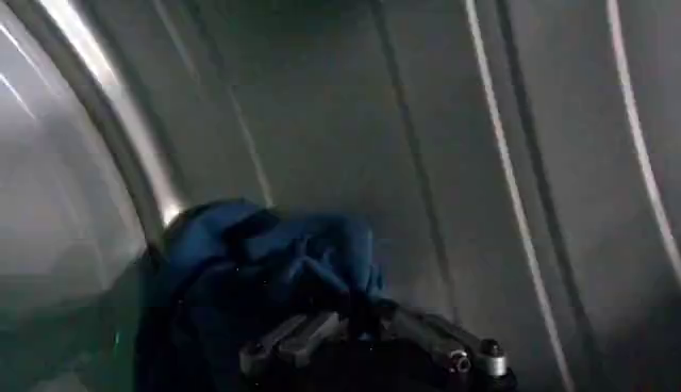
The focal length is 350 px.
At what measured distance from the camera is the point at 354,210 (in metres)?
0.153
